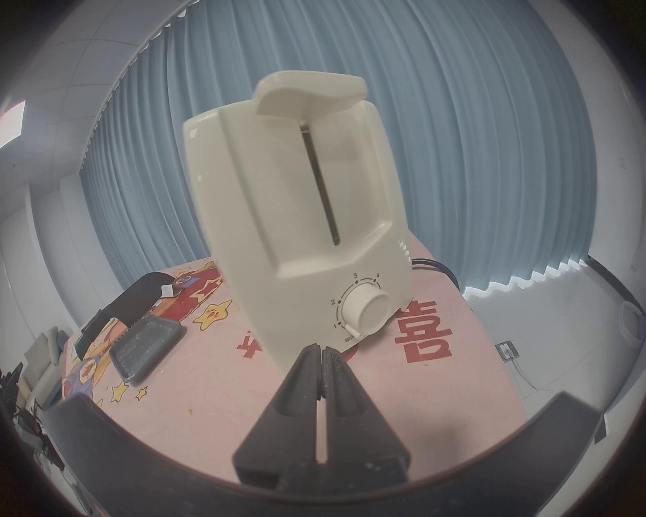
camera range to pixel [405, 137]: 68 cm
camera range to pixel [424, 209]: 82 cm
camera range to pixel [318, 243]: 9 cm
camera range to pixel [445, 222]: 83 cm
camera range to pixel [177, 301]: 28 cm
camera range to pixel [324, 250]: 9 cm
